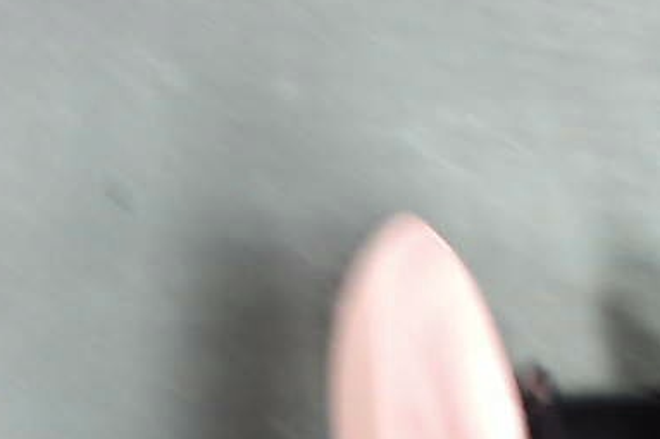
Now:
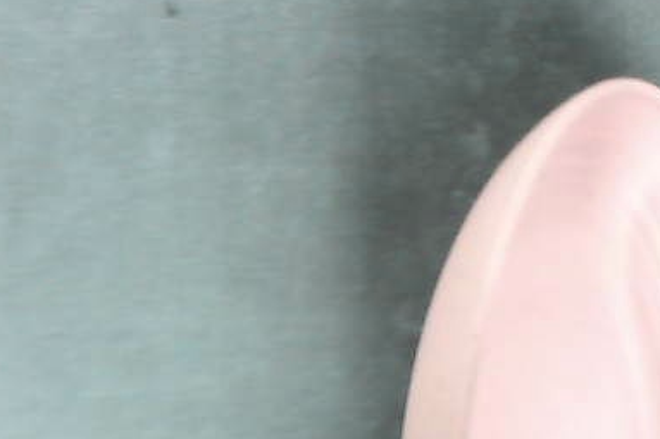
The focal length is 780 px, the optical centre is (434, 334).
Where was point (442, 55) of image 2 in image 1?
[313, 245]
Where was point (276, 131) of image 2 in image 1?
[189, 284]
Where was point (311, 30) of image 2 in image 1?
[220, 220]
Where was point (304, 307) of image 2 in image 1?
[201, 408]
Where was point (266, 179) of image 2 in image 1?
[178, 316]
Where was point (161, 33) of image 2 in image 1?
[106, 212]
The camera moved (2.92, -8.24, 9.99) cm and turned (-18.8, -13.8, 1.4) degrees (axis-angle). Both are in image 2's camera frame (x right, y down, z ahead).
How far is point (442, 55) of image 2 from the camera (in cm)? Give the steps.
In image 1: (313, 245)
Lens distortion: small
Corrected for the turn = (313, 245) rotated by (18.8, 13.8, -1.4) degrees = (496, -33)
Disparity in y = -33 - 55 = -88 px
Pixels from centre = -33 - 334 = -367 px
Depth = (focal length * move down - pixels from centre * move ahead) / disparity = (780 * (-8.24) - (-367) * 9.99) / (-88) = (-6427.2 - (-3666.33)) / (-88) = -2760.87 / (-88) = 31.4 cm
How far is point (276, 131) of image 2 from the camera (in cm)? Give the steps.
In image 1: (189, 284)
Lens distortion: small
Corrected for the turn = (189, 284) rotated by (18.8, 13.8, -1.4) degrees = (371, 23)
Disparity in y = 23 - 131 = -108 px
Pixels from centre = 23 - 334 = -311 px
Depth = (focal length * move down - pixels from centre * move ahead) / disparity = (780 * (-8.24) - (-311) * 9.99) / (-108) = (-6427.2 - (-3106.89)) / (-108) = -3320.31 / (-108) = 30.7 cm
